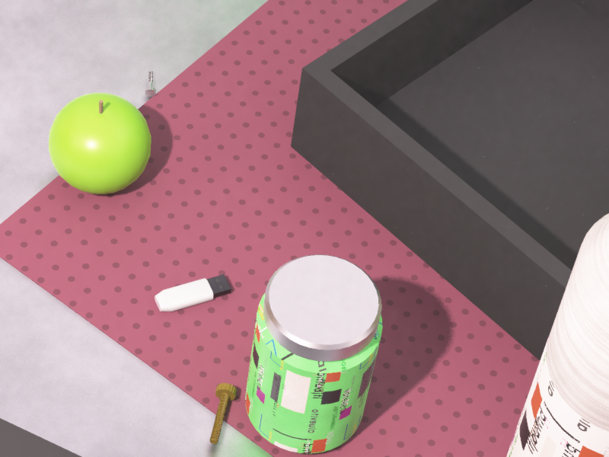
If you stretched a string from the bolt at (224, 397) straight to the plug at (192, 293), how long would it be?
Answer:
About 0.077 metres
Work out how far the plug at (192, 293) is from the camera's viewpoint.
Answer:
About 1.158 metres
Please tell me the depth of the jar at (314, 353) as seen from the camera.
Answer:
About 1.025 metres
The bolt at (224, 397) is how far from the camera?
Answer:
About 1.114 metres
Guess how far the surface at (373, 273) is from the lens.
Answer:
About 1.191 metres
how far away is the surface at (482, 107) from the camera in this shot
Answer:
About 1.283 metres
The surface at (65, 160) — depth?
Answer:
About 1.172 metres
